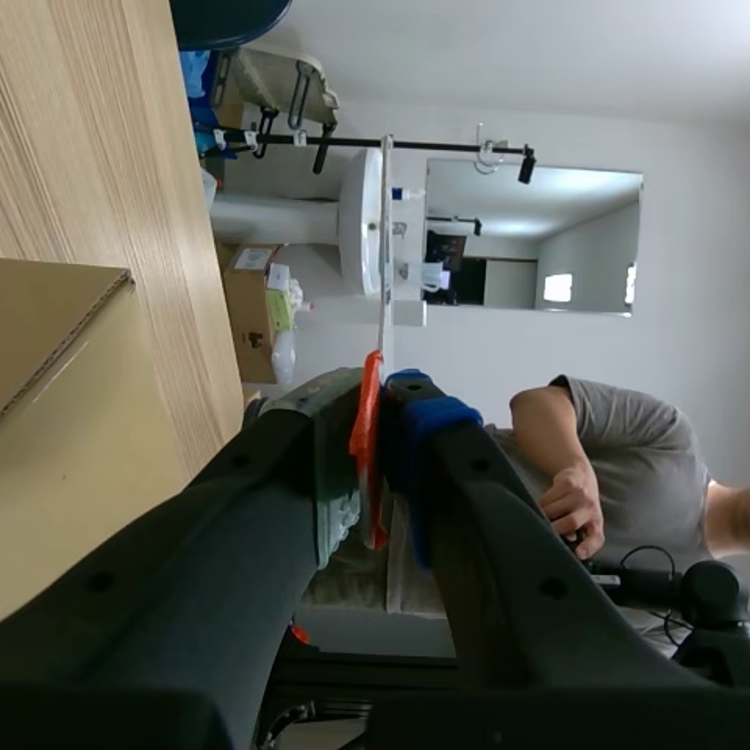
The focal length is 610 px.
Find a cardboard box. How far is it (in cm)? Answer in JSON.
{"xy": [244, 280], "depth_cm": 194.1}
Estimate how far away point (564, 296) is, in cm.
242.5
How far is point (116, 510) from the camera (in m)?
0.164
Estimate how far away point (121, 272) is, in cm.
15.8
